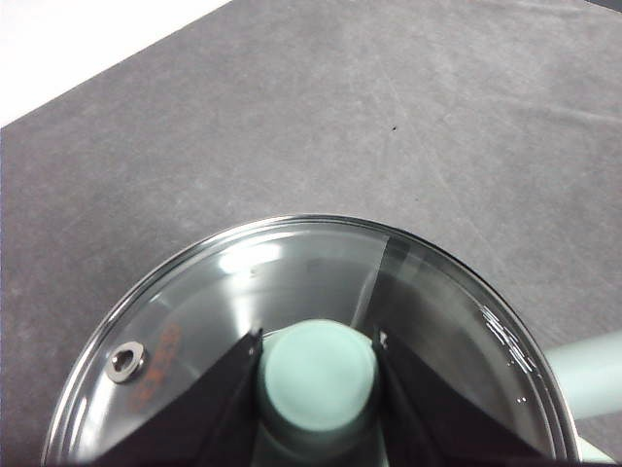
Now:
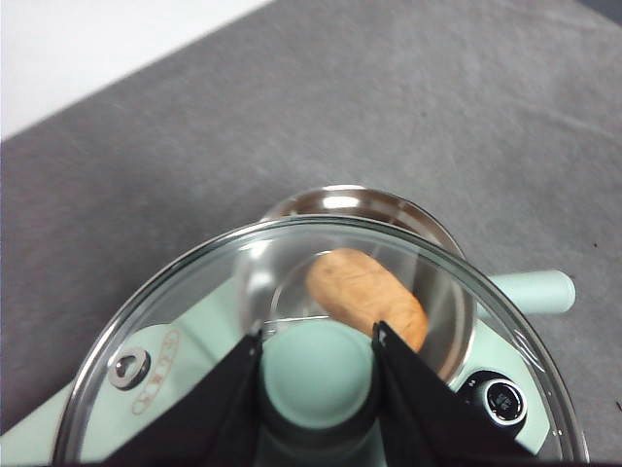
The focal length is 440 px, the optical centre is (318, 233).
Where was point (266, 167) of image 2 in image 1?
[192, 220]
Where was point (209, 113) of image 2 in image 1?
[112, 159]
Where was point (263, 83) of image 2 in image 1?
[185, 114]
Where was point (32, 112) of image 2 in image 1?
out of view
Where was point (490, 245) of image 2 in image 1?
[516, 287]
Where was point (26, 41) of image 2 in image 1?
out of view
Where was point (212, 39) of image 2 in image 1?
[118, 71]
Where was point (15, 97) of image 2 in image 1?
out of view
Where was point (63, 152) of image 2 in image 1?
out of view
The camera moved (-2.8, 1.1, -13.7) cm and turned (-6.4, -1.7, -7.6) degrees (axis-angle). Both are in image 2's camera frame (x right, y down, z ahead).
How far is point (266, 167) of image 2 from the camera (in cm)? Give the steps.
Match in image 1: (192, 220)
Lens distortion: small
Without the rotation = (192, 220) rotated by (6.4, 1.7, 7.6) degrees = (211, 155)
Shift in x = 211 - 266 = -55 px
Pixels from centre = 211 - 318 = -107 px
Depth = (focal length × move right - pixels from centre × move ahead) / shift = (440 × (-2.8) - (-107) × (-13.7)) / (-55) = (-1232 - 1465.9) / (-55) = -2697.9 / (-55) = 49.1 cm
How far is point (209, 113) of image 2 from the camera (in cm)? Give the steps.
Match in image 1: (112, 159)
Lens distortion: small
Without the rotation = (112, 159) rotated by (6.4, 1.7, 7.6) degrees = (137, 82)
Shift in x = 137 - 209 = -72 px
Pixels from centre = 137 - 318 = -181 px
Depth = (focal length × move right - pixels from centre × move ahead) / shift = (440 × (-2.8) - (-181) × (-13.7)) / (-72) = (-1232 - 2479.7) / (-72) = -3711.7 / (-72) = 51.6 cm
